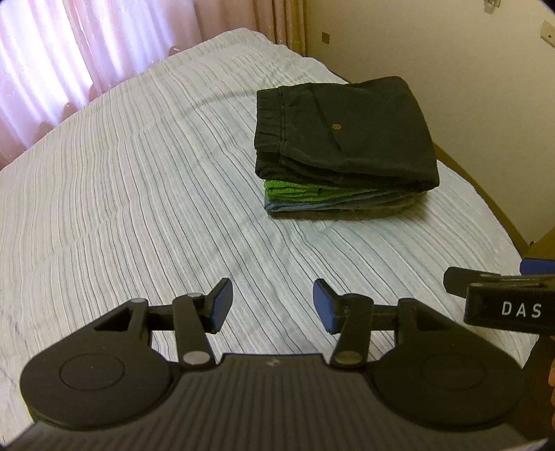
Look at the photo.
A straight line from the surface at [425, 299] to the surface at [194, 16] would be 174.0 cm long.
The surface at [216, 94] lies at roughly 66.7 cm from the camera.
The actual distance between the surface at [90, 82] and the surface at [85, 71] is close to 8.3 cm.
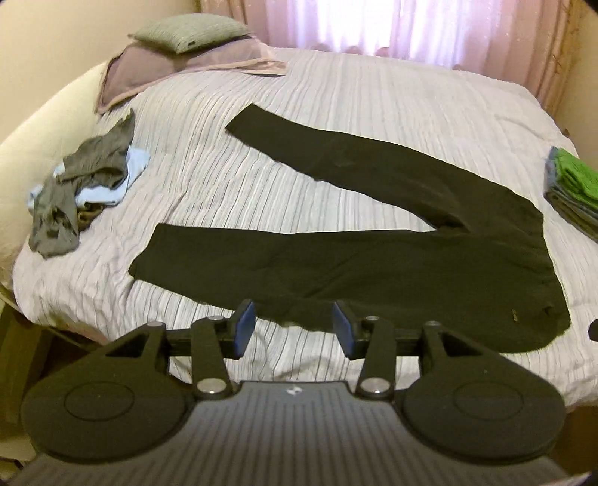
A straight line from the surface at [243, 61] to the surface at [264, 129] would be 48.9 cm long.
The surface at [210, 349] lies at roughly 8.0 cm from the camera.
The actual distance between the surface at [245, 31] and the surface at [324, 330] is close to 122.3 cm.
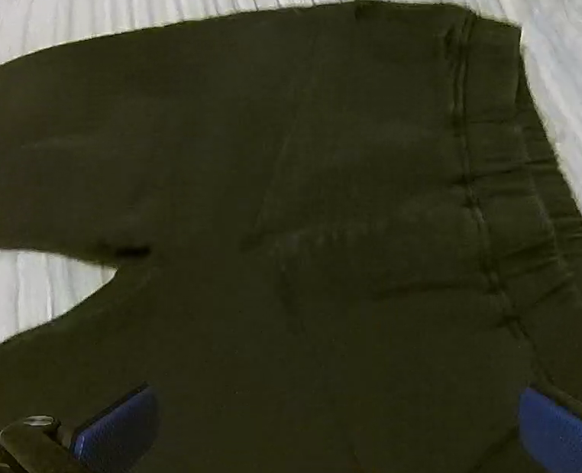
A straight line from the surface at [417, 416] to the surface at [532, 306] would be 9.3 cm long.
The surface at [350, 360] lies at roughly 32.6 cm from the camera.
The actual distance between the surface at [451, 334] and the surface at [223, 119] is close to 23.9 cm.
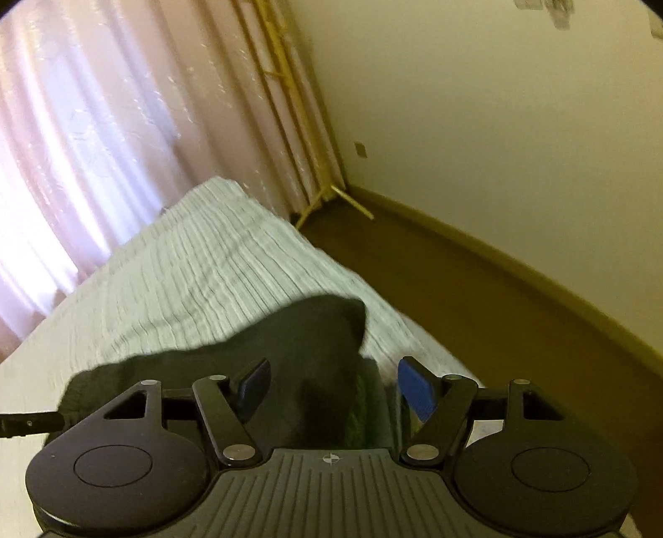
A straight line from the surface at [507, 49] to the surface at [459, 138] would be 44.2 cm long.
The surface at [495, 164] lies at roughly 101.0 cm from the camera.
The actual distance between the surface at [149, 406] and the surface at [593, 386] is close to 123.3 cm.
